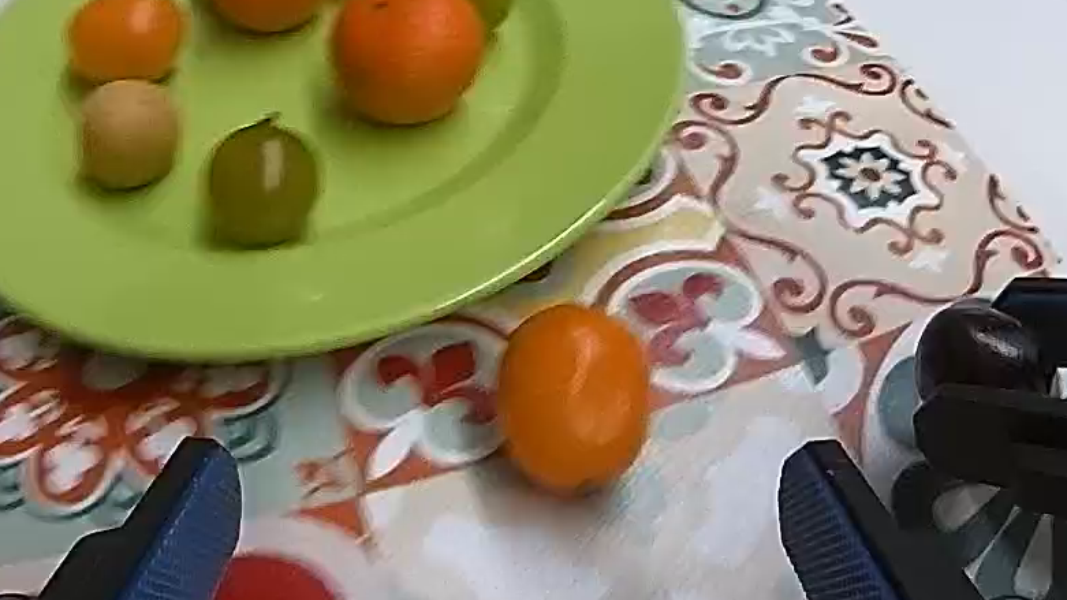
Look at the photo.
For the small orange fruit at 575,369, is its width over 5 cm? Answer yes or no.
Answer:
no
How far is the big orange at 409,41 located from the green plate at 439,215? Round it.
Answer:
5 cm
